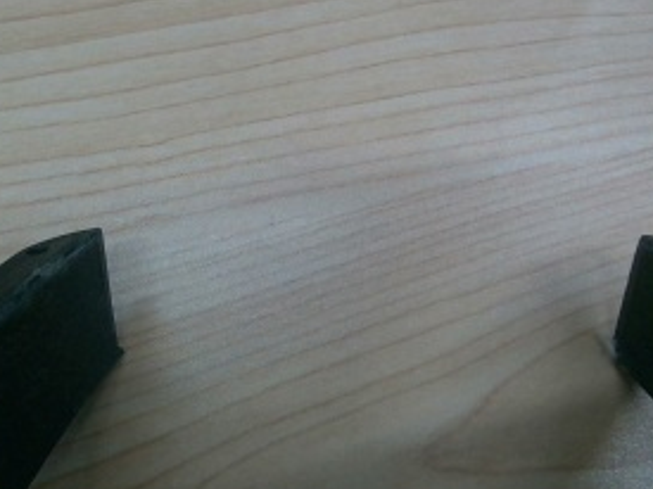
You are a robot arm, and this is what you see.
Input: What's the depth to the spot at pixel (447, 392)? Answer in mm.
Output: 97
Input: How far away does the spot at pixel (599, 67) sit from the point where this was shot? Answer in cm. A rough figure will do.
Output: 13
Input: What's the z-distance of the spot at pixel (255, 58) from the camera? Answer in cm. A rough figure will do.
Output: 13
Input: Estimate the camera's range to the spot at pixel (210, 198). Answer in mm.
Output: 112
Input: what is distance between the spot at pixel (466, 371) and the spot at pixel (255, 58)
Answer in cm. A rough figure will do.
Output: 9
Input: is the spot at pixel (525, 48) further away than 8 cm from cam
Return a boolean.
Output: True
